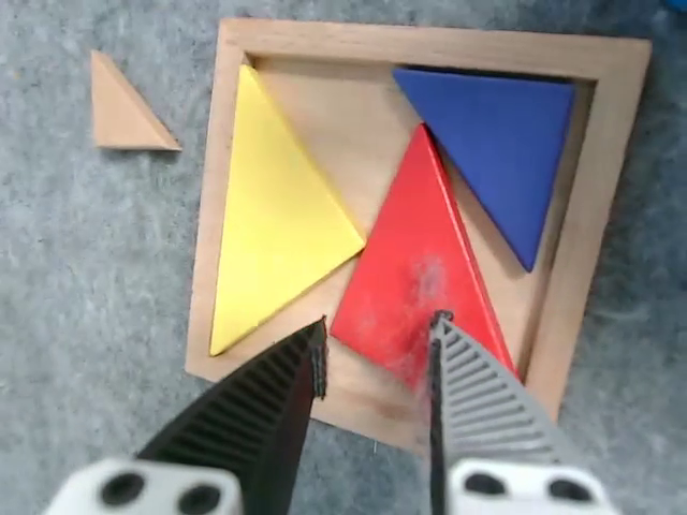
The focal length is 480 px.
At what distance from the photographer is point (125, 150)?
0.188 meters

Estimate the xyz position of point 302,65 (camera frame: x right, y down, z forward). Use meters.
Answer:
(-0.013, -0.060, 0.153)

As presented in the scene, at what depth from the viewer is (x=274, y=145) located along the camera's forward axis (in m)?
0.153

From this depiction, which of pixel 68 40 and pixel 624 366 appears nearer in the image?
pixel 624 366

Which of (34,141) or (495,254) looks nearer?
(495,254)

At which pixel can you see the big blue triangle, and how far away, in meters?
[499, 140], 0.128 meters

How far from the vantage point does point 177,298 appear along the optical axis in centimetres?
18.6

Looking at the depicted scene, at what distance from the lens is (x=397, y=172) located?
0.480 ft

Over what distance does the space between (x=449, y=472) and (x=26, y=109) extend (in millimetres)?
221

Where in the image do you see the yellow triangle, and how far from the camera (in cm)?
(273,214), 15.6 cm

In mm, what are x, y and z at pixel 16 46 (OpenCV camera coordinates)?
(-138, -89, 204)

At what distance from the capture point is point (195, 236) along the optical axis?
0.180 metres

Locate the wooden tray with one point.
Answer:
(429,44)

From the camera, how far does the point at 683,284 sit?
12.4cm

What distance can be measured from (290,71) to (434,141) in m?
0.053

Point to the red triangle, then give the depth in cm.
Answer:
(413, 268), 13.9 cm

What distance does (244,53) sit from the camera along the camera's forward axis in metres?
0.153

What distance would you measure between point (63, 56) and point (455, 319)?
18.3 centimetres

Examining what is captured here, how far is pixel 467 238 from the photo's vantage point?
0.452 ft

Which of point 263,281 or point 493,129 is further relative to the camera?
point 263,281

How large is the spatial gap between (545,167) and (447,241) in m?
0.031
